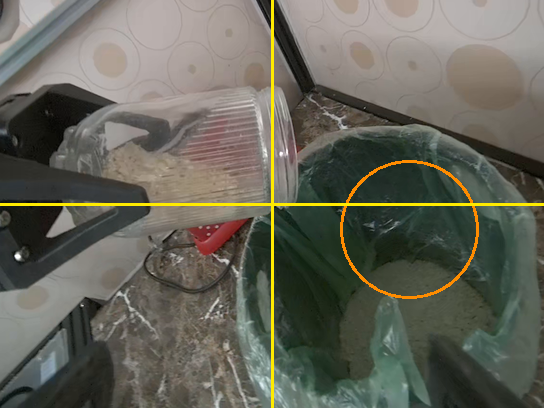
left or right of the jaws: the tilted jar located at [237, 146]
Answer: From what I can see, left.
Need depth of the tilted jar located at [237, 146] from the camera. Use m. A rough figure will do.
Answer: The depth is 0.18 meters.
